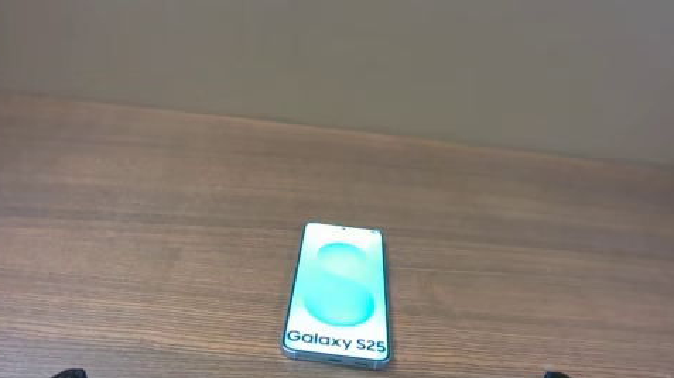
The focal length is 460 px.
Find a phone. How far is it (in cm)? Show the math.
Position in the image: (338, 315)
Edge pixels: (292, 289), (387, 301)
Span in the image = sqrt((387 - 292)^2 + (301 - 289)^2) = 96 px
True span: about 6.9 cm
Distance from the camera = focal length * true span / span in the image = 460 * 6.9 / 96 = 33.1 cm
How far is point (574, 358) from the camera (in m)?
0.318
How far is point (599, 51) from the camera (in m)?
0.553
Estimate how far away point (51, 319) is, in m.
0.287
